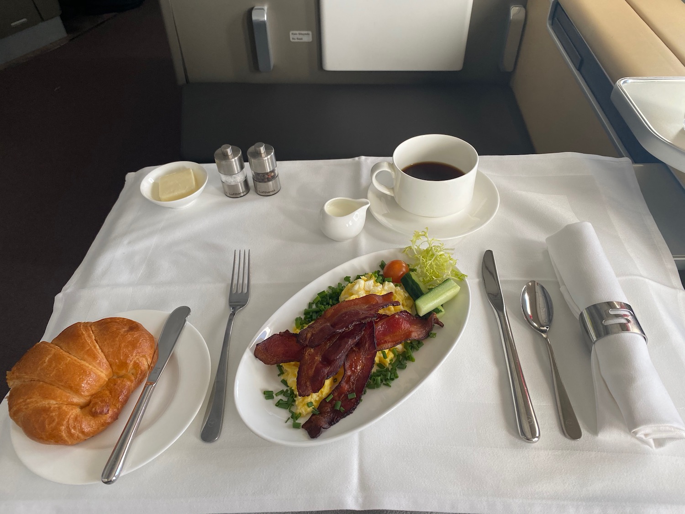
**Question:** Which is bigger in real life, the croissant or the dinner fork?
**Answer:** The dinner fork.

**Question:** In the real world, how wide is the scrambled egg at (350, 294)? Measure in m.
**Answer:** 0.088 meters.

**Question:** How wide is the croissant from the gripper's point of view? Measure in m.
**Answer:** 0.080 meters.

